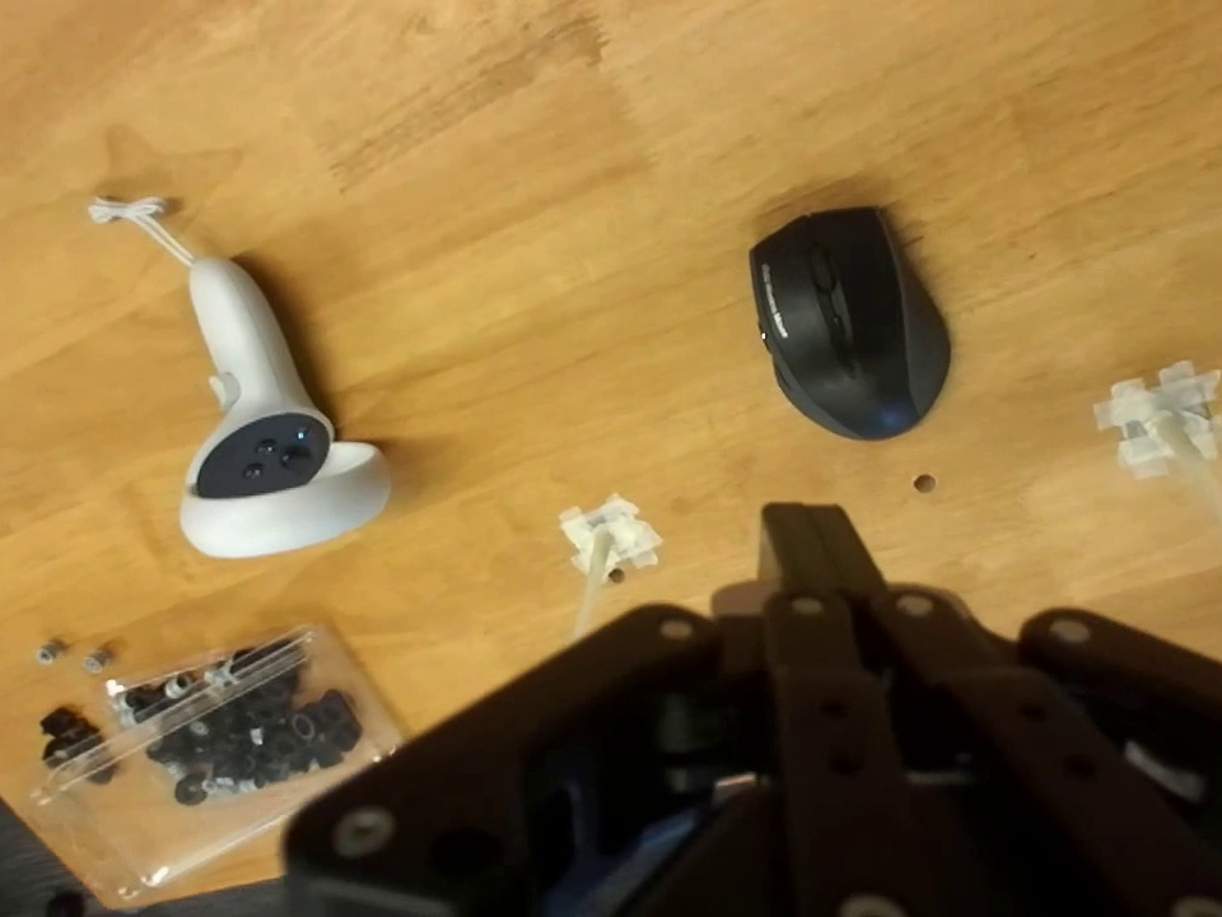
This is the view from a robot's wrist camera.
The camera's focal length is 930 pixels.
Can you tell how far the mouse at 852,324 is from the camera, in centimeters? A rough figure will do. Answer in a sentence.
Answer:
The mouse at 852,324 is at a depth of 36 centimeters.
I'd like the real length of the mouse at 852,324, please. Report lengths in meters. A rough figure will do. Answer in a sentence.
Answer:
Taking its longest dimension, the mouse at 852,324 measures about 0.10 meters.
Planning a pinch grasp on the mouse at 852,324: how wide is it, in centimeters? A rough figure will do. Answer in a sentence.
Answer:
To fit around the mouse at 852,324, the fingers should spread 7 centimeters.
